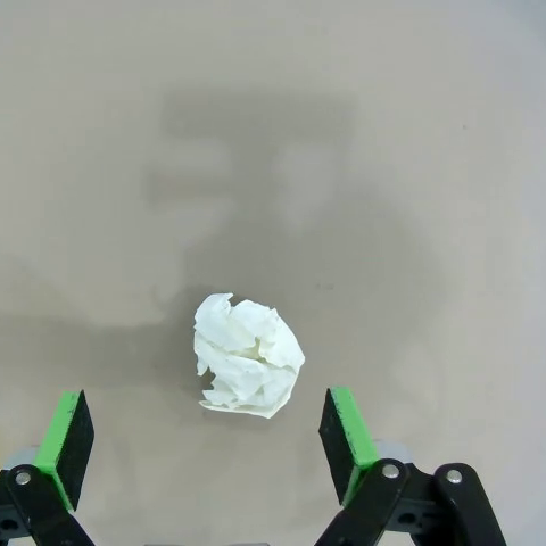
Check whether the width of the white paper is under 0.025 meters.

Nope.

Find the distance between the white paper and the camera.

Around 0.149 meters.

